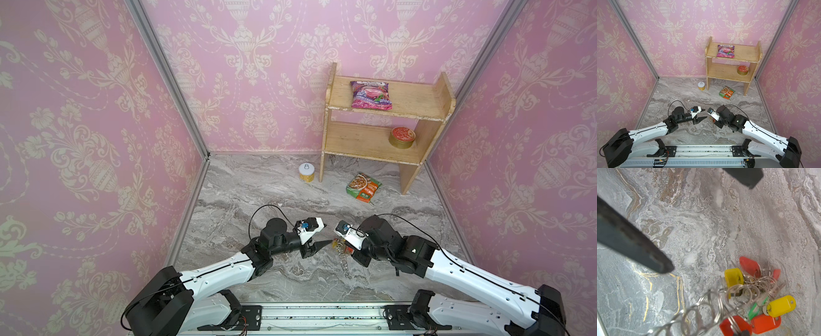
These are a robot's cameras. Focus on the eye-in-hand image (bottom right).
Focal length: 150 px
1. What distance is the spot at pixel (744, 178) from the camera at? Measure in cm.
6.8
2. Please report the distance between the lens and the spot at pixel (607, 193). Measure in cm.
27.7
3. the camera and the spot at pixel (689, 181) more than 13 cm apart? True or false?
true
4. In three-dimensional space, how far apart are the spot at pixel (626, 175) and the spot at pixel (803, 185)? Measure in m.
0.315
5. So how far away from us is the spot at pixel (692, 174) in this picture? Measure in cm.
27.6
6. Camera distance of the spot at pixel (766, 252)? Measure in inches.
9.1
